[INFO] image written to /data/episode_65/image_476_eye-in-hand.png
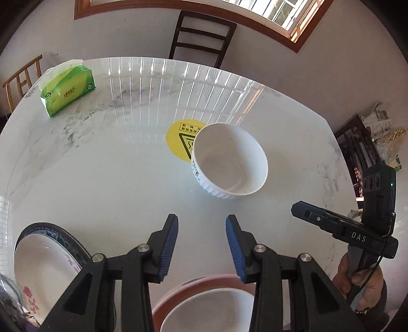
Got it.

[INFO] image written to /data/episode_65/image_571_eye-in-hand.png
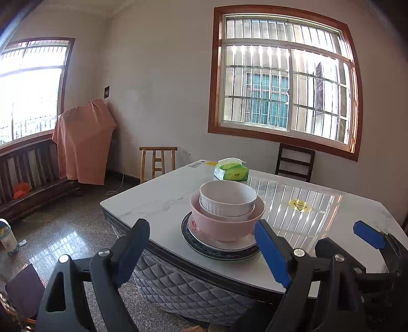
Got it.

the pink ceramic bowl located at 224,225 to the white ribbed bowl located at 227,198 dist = 10.5 cm.
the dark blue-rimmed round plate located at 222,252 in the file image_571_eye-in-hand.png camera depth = 26.2 cm.
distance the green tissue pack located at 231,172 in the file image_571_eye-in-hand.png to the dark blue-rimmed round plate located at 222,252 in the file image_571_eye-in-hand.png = 44.2 cm.
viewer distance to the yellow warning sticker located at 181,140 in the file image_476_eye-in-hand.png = 26.8 cm.
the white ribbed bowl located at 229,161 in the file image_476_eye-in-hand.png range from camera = 26.9 cm.
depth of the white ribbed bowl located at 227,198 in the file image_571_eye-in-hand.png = 33.9 cm.
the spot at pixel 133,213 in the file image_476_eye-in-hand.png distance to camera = 19.7 cm.
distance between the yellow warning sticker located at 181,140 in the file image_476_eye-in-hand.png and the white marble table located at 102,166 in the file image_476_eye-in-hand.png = 14.1 cm.
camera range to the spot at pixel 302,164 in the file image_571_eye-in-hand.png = 115.6 cm.
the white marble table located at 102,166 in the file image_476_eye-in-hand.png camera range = 21.0 cm.
